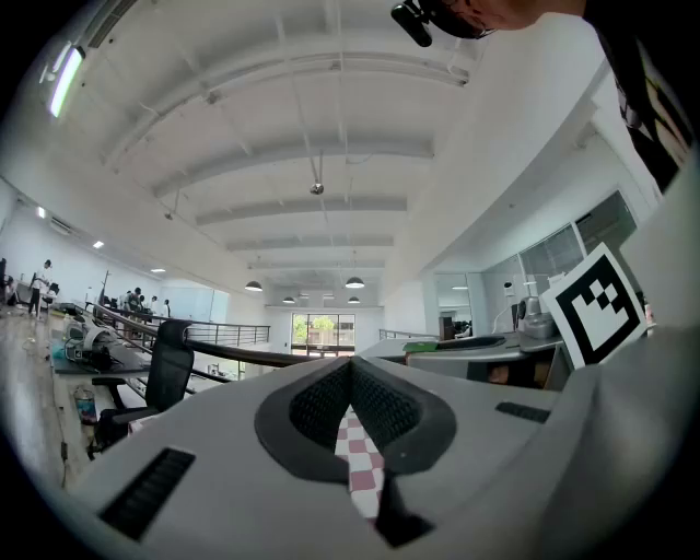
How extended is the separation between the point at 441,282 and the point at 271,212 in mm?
4456

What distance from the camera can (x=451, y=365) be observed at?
0.105m

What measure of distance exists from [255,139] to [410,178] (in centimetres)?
276.4

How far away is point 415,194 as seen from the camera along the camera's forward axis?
3.141 meters

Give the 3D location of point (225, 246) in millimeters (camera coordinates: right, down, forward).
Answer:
(-4043, -1046, 4650)

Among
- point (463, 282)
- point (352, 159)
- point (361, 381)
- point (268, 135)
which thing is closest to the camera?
point (361, 381)

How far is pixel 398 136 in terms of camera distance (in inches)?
77.62

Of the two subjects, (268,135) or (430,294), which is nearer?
(268,135)

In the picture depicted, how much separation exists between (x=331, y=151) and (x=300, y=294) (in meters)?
5.388

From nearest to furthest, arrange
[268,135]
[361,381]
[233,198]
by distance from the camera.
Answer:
1. [361,381]
2. [268,135]
3. [233,198]

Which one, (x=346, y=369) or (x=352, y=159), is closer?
(x=346, y=369)

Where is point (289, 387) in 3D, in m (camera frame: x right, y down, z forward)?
(-0.027, 0.049, 0.064)

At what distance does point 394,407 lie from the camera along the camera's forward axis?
0.064 metres

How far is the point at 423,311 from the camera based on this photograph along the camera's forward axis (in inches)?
136.35

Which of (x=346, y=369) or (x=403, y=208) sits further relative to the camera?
(x=403, y=208)

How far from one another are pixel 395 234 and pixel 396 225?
0.446 metres

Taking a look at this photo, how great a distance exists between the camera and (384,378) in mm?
75

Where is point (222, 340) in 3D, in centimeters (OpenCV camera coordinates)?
(-451.4, 223.2, 485.6)

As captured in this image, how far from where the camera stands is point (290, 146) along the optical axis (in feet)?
6.893

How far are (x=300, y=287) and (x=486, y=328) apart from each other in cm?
634.7

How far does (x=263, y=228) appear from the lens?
4123 mm

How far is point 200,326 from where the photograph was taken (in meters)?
4.271

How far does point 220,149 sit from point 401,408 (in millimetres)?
3526
